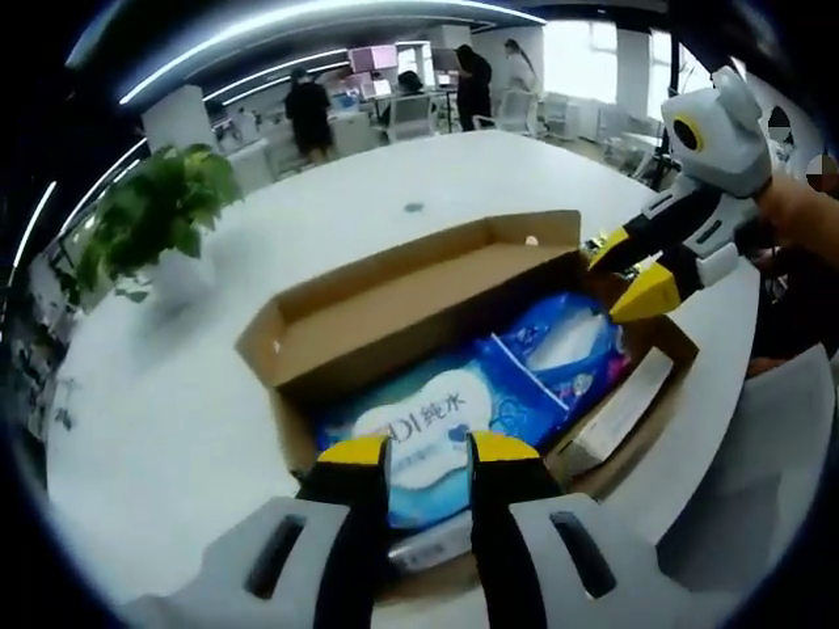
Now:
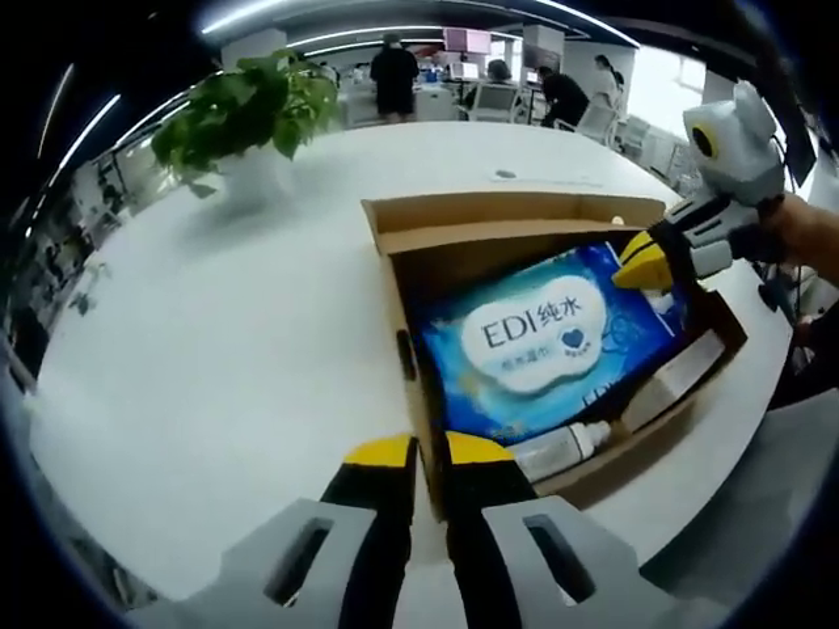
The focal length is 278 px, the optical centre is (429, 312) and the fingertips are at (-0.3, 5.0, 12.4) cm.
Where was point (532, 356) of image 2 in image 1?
[420, 455]
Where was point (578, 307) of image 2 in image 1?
[462, 401]
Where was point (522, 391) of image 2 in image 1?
[416, 487]
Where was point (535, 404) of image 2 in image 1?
[431, 496]
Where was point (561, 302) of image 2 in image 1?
[444, 399]
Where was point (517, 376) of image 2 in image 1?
[409, 474]
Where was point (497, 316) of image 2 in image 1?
[383, 420]
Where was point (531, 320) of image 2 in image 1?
[415, 422]
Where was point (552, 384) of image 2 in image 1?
[444, 477]
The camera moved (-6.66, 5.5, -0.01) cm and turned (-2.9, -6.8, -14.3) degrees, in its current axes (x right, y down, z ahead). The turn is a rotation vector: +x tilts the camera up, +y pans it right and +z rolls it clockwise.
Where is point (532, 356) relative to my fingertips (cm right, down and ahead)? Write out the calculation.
In image 1: (420, 455)
Lens distortion: too large to triangulate
Depth by eye: about 16.7 cm
Right of the camera: about 6.5 cm
Down from the camera: about 2.8 cm
Offset = (right, down, depth) - fingertips = (6.5, 2.8, 16.7) - (-0.3, 5.0, 12.4) = (6.8, -2.2, 4.3) cm
Would the fingertips close on that exact spot? no
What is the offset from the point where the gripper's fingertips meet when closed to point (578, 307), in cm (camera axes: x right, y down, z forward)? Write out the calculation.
In image 1: (462, 401)
Lens distortion: too large to triangulate
Depth by eye: about 17.3 cm
Right of the camera: about 10.3 cm
Down from the camera: about -0.3 cm
Offset = (right, down, depth) - fingertips = (10.3, -0.3, 17.3) - (-0.3, 5.0, 12.4) = (10.6, -5.3, 4.9) cm
Would the fingertips close on that exact spot? no
